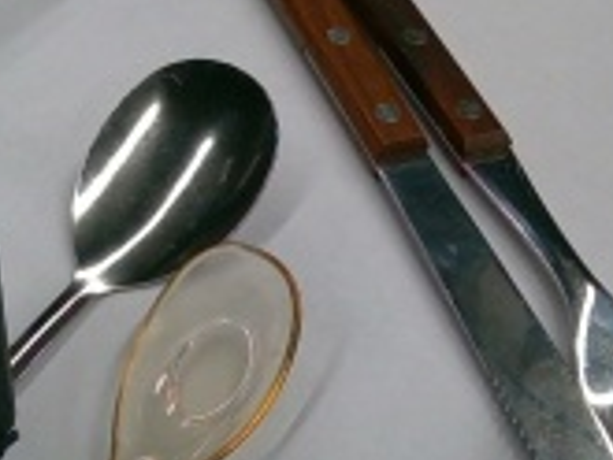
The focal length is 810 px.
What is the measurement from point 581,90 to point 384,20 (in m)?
0.05

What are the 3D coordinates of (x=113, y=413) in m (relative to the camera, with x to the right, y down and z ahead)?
(-0.034, 0.032, 0.142)

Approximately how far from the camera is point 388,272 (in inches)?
6.49

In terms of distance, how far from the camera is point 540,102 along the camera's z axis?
0.657 ft

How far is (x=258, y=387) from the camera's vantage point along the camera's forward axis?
0.481ft

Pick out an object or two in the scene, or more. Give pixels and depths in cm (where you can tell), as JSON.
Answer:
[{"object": "fork", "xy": [581, 313], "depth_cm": 15.8}, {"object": "metal spoon", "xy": [157, 168], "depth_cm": 16.1}, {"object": "knife", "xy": [432, 220], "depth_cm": 16.7}, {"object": "clear spoon", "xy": [198, 380]}]

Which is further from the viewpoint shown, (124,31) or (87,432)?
(124,31)

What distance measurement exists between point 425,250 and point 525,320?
24 millimetres

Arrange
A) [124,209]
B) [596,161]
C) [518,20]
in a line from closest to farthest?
[124,209] → [596,161] → [518,20]

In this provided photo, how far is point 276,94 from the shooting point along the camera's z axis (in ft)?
0.64

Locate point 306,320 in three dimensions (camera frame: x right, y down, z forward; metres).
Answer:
(0.000, 0.018, 0.157)

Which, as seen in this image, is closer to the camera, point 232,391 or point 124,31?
point 232,391

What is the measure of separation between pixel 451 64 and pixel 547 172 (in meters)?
0.03

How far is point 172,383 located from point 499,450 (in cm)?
5.9

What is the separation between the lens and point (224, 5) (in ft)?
0.70

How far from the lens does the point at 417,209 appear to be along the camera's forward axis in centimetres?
16.8

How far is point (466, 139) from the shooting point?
0.18 metres

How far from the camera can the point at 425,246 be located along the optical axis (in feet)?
0.54
